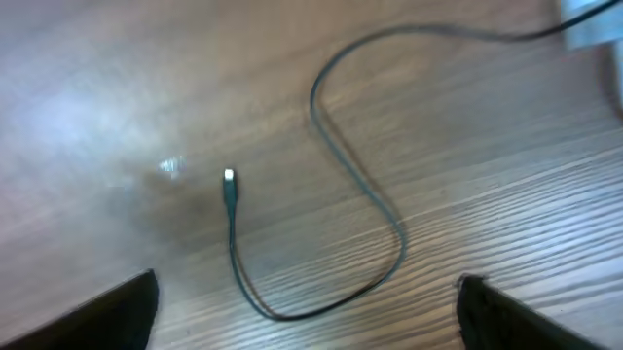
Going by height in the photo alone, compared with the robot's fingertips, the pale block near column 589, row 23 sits higher.
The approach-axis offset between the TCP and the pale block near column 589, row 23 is 20 centimeters.
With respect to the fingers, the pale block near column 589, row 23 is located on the right.
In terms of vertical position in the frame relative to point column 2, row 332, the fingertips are further up.
